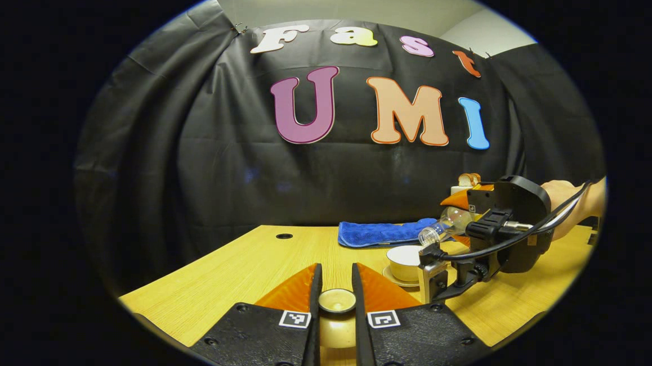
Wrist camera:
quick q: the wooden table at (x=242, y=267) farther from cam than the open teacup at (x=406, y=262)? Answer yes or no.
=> yes
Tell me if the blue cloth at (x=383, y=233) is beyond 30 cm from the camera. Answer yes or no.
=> yes
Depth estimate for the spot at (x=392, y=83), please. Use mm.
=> 544 mm
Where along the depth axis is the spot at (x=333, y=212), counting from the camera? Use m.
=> 0.643 m
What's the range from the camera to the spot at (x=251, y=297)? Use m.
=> 0.185 m
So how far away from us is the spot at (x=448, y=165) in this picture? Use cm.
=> 58.0 cm
